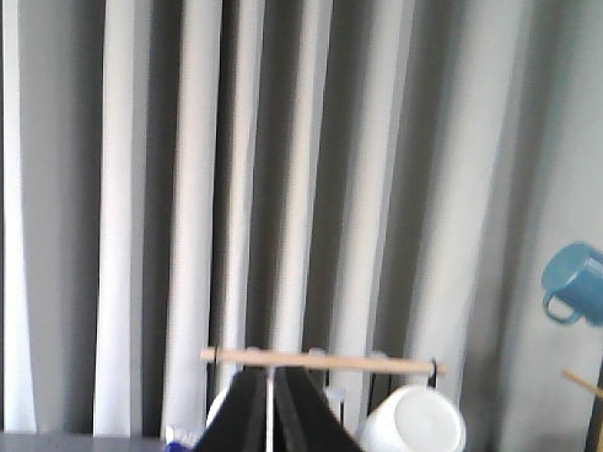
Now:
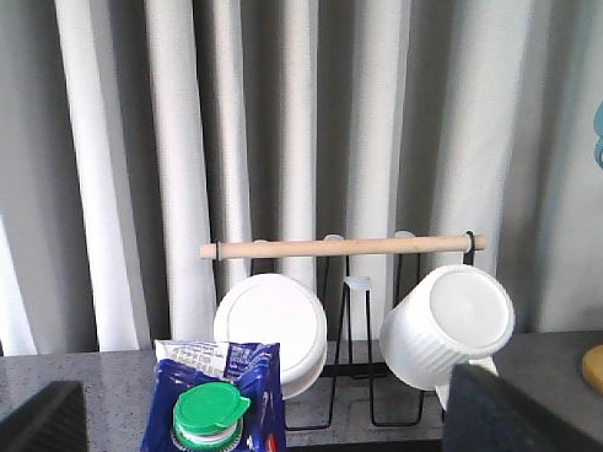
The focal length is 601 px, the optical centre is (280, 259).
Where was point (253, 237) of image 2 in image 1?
[246, 342]
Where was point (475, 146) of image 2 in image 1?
[445, 283]
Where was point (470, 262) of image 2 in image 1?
[434, 384]
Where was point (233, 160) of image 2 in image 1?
[237, 274]
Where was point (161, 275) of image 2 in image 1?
[159, 368]
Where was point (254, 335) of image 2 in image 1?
hidden
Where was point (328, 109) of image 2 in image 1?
[322, 239]
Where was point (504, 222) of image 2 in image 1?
[468, 352]
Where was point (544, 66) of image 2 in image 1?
[506, 223]
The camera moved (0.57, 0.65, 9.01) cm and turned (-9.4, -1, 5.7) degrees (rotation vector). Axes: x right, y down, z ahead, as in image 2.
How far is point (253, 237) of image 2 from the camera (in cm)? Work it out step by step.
In image 1: (246, 342)
Lens distortion: small
Corrected for the turn = (246, 342) rotated by (9.4, 1, -5.7) degrees = (260, 245)
Disparity in y = 245 − 237 = 8 px, too small to triangulate
Depth ≈ 66.7 cm
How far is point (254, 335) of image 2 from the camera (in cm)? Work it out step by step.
In image 1: hidden, so can't triangulate
Depth ≈ 45.6 cm
